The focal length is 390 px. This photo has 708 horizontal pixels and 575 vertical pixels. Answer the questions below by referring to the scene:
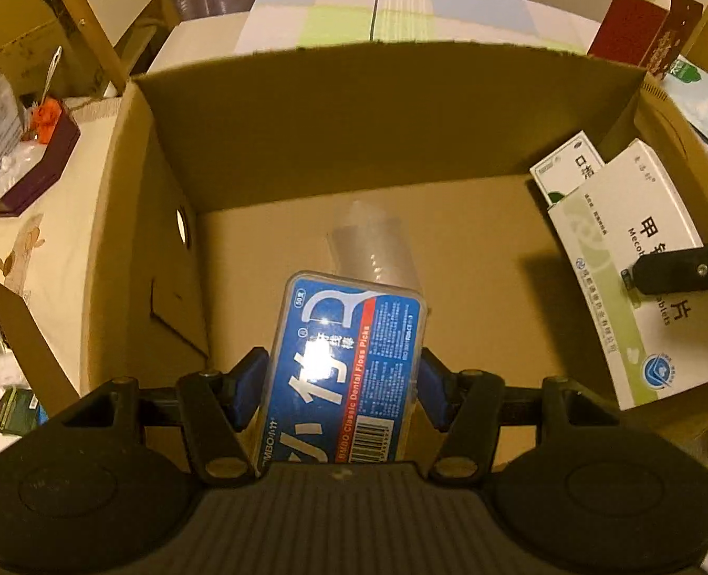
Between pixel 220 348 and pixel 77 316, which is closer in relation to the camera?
pixel 220 348

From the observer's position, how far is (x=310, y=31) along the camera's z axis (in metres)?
0.35

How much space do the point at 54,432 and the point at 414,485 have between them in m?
0.07

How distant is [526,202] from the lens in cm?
28.1

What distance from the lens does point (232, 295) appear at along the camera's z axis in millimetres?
245

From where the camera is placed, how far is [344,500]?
0.180 ft

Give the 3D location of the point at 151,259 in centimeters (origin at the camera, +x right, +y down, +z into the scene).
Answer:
(-8.9, -1.1, 15.6)

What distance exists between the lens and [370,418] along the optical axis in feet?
0.42

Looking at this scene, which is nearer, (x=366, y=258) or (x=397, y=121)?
(x=397, y=121)

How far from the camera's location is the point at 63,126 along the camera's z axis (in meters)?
0.58

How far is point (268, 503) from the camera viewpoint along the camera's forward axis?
53mm

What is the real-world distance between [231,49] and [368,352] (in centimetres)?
95.2

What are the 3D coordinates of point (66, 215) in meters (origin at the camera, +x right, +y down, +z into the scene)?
(-0.523, -0.123, 0.564)

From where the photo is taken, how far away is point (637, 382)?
0.15 m

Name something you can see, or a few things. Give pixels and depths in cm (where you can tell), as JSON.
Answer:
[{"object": "open cardboard box", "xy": [376, 120], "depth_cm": 21.2}, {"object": "clear plastic cup", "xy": [374, 251]}, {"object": "blue floss-pick box", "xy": [345, 346], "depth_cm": 13.5}]

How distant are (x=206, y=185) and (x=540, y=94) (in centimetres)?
22.4

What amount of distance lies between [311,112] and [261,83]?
3.5 centimetres

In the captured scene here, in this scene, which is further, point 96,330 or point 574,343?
point 574,343
